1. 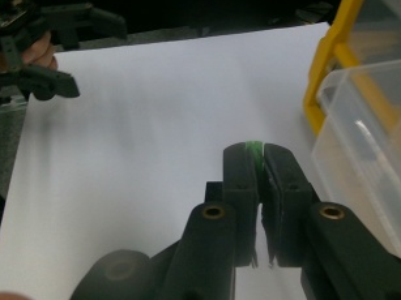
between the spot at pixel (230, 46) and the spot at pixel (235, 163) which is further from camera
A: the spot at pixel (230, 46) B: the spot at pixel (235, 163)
A

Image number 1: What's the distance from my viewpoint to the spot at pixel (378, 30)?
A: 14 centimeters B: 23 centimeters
B

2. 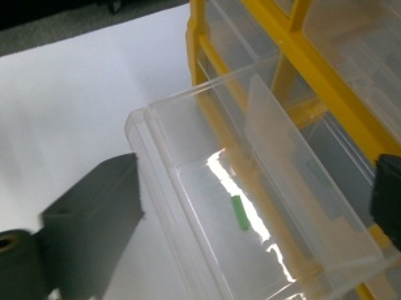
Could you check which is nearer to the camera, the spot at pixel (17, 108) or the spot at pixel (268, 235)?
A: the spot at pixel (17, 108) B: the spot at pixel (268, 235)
B

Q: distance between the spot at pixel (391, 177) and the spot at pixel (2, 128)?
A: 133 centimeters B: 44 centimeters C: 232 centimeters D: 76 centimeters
B

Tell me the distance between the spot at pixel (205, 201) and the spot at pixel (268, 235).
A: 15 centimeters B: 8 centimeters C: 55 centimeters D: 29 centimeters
B

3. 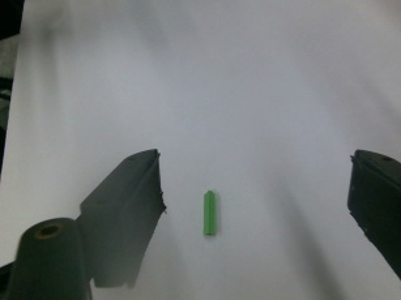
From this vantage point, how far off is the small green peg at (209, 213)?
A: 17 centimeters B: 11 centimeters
A

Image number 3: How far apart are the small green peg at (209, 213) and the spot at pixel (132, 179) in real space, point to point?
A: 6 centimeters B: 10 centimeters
B

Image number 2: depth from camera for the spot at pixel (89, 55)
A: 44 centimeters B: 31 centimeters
A

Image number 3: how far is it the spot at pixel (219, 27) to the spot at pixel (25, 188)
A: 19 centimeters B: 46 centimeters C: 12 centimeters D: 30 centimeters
A

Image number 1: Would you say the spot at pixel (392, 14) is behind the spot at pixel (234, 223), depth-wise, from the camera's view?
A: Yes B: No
A

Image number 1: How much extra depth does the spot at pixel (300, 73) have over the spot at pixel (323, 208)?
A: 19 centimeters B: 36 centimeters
B

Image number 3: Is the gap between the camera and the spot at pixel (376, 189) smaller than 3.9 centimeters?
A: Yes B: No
B

